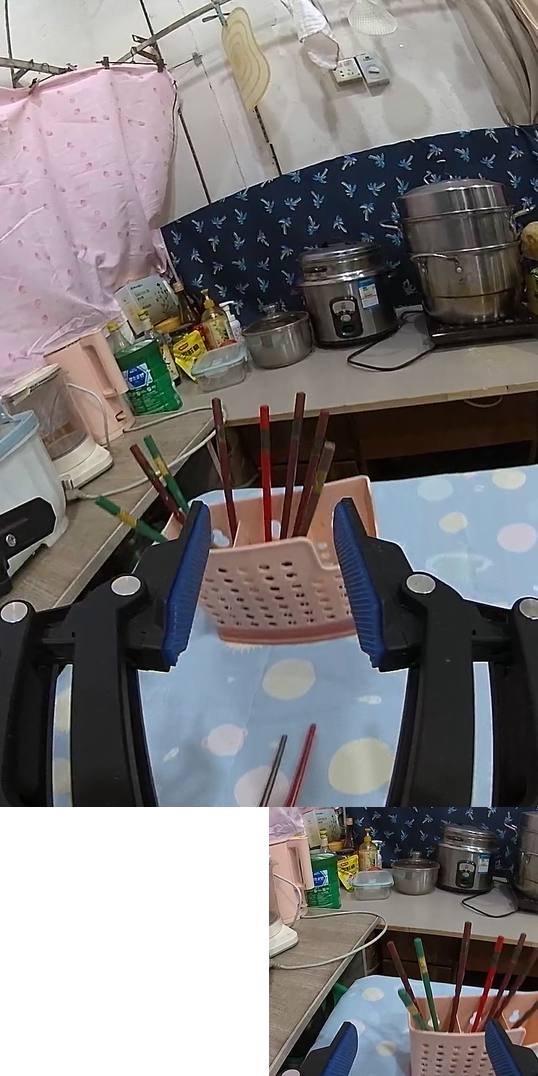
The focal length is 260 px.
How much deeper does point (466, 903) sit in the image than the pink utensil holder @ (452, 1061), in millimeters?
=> 608 mm
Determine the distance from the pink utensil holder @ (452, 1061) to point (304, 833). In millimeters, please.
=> 1058 mm
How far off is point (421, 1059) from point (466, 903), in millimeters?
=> 701 mm
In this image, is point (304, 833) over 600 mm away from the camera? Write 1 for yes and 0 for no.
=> 1
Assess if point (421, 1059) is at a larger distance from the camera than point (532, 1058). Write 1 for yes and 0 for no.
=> 1
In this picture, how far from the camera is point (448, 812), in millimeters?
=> 1069 mm
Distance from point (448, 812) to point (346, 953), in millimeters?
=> 885 mm
